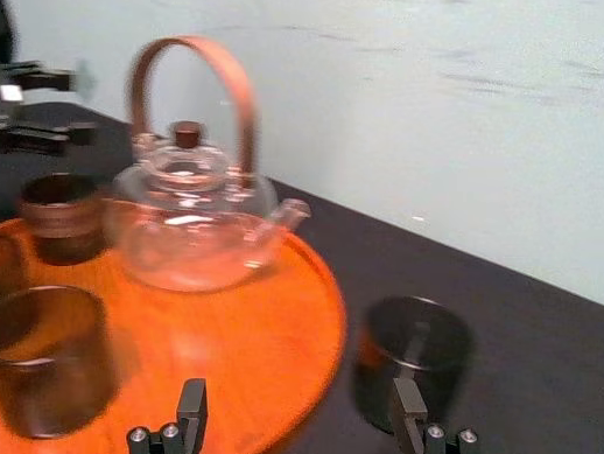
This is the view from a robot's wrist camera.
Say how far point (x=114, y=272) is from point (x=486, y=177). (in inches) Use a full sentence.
Taking depth into account, point (x=114, y=272) and point (x=486, y=177) are 13.9 inches apart.

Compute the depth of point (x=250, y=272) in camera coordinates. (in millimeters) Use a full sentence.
Point (x=250, y=272) lies at roughly 372 millimeters from the camera.

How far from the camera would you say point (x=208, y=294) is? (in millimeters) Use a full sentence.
Point (x=208, y=294) appears at a camera distance of 370 millimeters.

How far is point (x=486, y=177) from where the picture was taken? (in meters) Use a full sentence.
The distance from the camera to point (x=486, y=177) is 0.446 meters.

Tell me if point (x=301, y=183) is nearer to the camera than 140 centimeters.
yes

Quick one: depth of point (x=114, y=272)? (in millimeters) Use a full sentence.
In this image, the depth of point (x=114, y=272) is roughly 386 millimeters.

